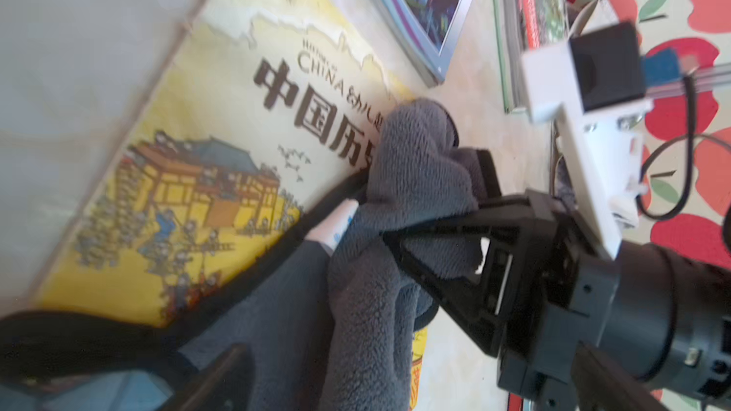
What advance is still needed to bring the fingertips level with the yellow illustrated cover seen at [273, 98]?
9.0 centimeters
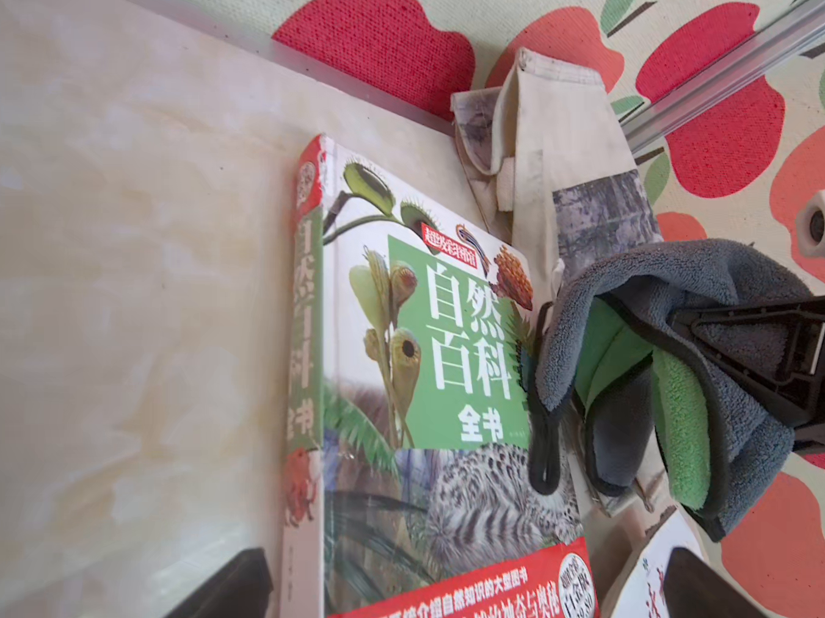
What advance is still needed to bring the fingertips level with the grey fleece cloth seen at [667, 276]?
14.5 centimeters
